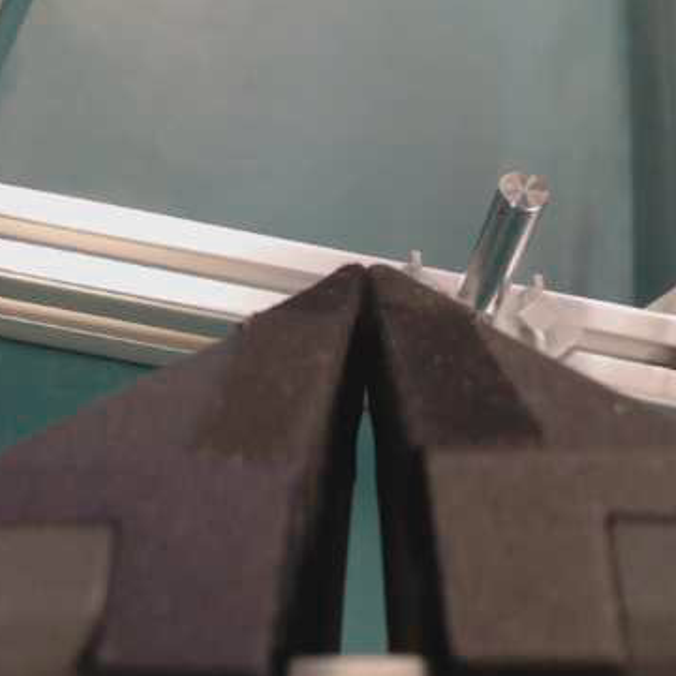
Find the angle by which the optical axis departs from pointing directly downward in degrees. Approx. 36 degrees.
